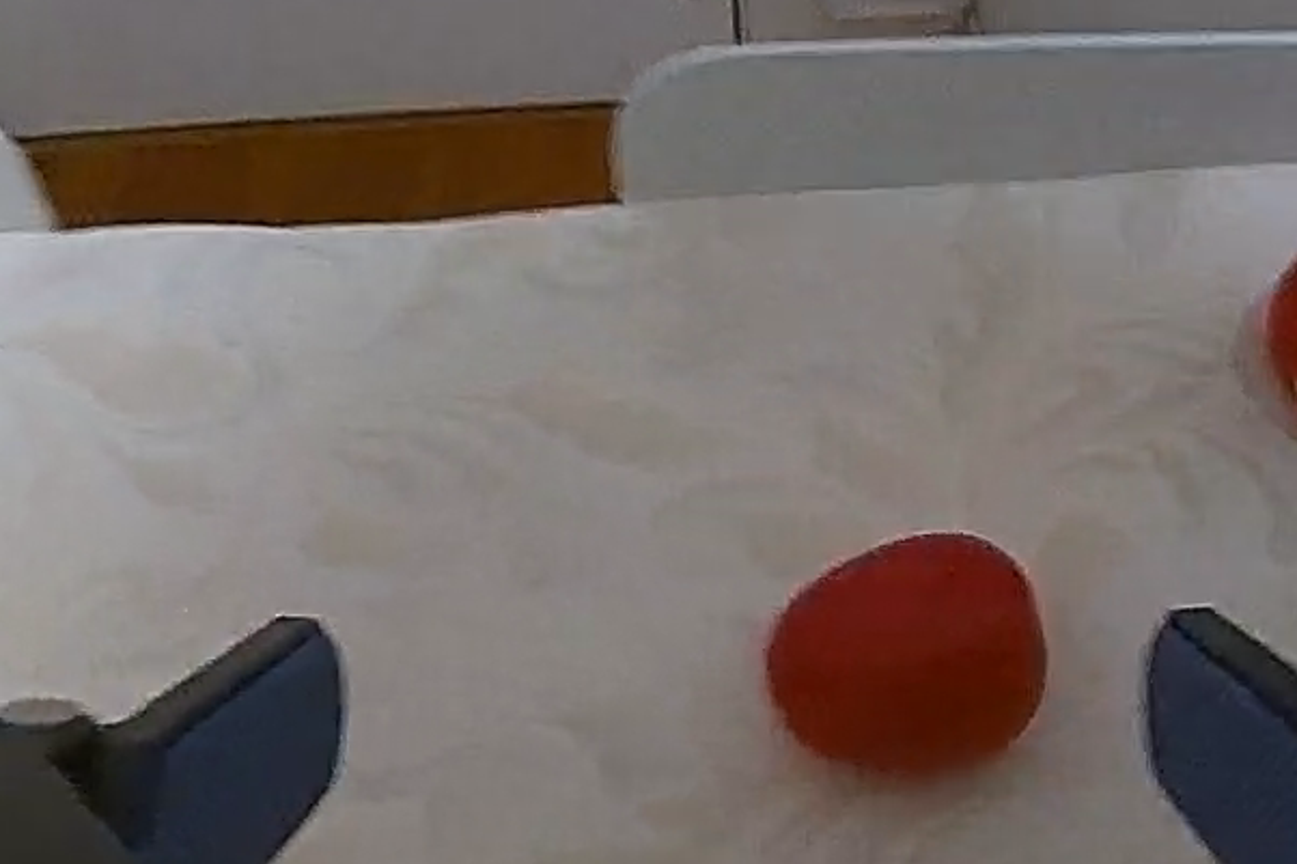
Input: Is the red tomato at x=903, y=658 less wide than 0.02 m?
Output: nope
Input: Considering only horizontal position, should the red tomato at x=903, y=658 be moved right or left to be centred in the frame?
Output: left
